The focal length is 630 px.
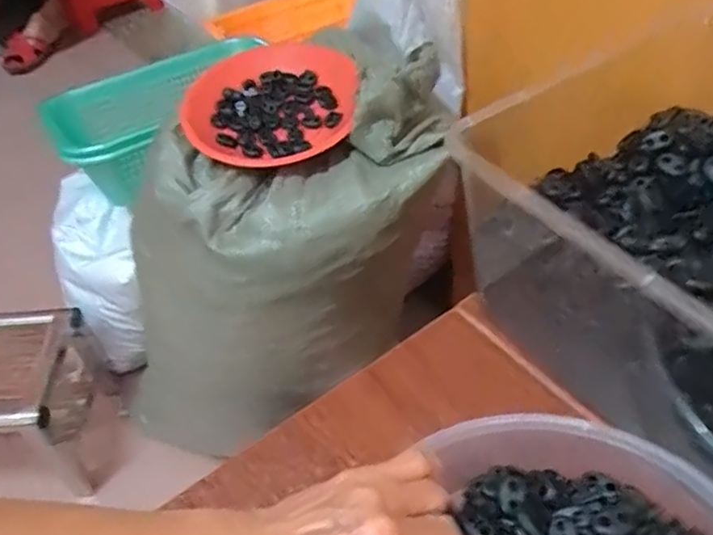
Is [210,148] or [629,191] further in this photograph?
[210,148]

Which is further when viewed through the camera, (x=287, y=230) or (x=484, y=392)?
(x=287, y=230)

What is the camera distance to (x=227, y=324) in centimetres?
66.2

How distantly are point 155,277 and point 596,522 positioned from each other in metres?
0.50

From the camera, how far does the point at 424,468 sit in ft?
1.01

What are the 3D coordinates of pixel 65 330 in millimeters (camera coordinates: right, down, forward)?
(-431, 93, 932)

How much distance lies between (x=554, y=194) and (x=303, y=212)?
25.6 centimetres

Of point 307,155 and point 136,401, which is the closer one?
point 307,155

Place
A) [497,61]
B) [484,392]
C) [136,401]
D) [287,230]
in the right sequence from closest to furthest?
[484,392] → [287,230] → [497,61] → [136,401]

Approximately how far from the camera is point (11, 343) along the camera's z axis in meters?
0.91

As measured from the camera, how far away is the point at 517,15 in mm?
623

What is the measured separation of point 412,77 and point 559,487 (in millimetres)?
397

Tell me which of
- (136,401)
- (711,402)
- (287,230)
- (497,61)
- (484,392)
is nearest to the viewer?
(711,402)

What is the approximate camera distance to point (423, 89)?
603 millimetres

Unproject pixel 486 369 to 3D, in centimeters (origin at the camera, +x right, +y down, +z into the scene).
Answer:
(8.9, 7.0, 42.7)

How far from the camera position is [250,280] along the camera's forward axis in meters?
0.61

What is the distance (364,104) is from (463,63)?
0.17m

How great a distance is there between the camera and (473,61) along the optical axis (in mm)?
693

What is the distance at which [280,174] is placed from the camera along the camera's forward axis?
609 mm

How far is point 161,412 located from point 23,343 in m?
0.23

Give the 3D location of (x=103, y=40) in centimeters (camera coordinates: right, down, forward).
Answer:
(-72.4, -65.1, 180.7)

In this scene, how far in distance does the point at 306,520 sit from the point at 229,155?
0.44 metres

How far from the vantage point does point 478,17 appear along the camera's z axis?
65.0 cm
